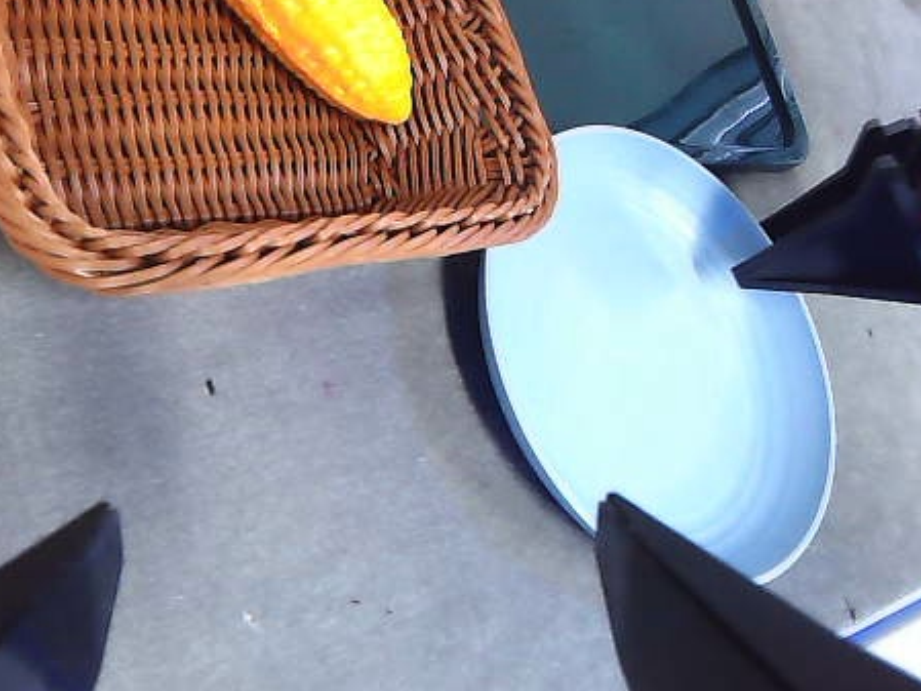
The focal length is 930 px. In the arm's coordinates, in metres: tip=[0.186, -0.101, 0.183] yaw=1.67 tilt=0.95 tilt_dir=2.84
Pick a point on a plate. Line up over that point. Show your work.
Plate: pixel (655, 361)
Where the gripper would land: (69, 667)
Gap right in the image ~ 0.237 m
Gap up in the image ~ 0.139 m
Image right, in the arm's axes = (cos(yaw), sin(yaw)) = (cos(1.67), sin(1.67)) = (-0.099, 0.995)
Image up, in the arm's axes = (-sin(yaw), cos(yaw)) = (-0.995, -0.099)
Move = gap right * image right + gap up * image up = 0.237 * (-0.099, 0.995) + 0.139 * (-0.995, -0.099) = (-0.162, 0.222) m
New position = tip + move = (0.186, -0.101) + (-0.162, 0.222) = (0.024, 0.121) m
Length of the move = sqrt((-0.162)**2 + 0.222**2) = 0.275 m
Lined up to begin with (within 0.02 m)? 0.275 >= 0.02, so no
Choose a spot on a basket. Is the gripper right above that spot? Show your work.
Basket: pixel (288, 226)
Where the gripper would land: (69, 667)
Gap right in the image ~ 0.027 m
Gap up in the image ~ 0.109 m
Image right, in the arm's axes = (cos(yaw), sin(yaw)) = (cos(1.67), sin(1.67)) = (-0.099, 0.995)
Image up, in the arm's axes = (-sin(yaw), cos(yaw)) = (-0.995, -0.099)
Move = gap right * image right + gap up * image up = 0.027 * (-0.099, 0.995) + 0.109 * (-0.995, -0.099) = (-0.111, 0.016) m
New position = tip + move = (0.186, -0.101) + (-0.111, 0.016) = (0.075, -0.085) m
Length of the move = sqrt((-0.111)**2 + 0.016**2) = 0.112 m
Lined up (within 0.02 m)? 0.112 >= 0.02, so no
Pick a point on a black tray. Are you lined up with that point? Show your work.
Black tray: pixel (612, 3)
Where the gripper would land: (69, 667)
Gap right in the image ~ 0.231 m
Gap up in the image ~ 0.339 m
Image right, in the arm's axes = (cos(yaw), sin(yaw)) = (cos(1.67), sin(1.67)) = (-0.099, 0.995)
Image up, in the arm's axes = (-sin(yaw), cos(yaw)) = (-0.995, -0.099)
Move = gap right * image right + gap up * image up = 0.231 * (-0.099, 0.995) + 0.339 * (-0.995, -0.099) = (-0.360, 0.196) m
New position = tip + move = (0.186, -0.101) + (-0.360, 0.196) = (-0.174, 0.095) m
Length of the move = sqrt((-0.360)**2 + 0.196**2) = 0.410 m
Lined up (within 0.02 m)? 0.410 >= 0.02, so no
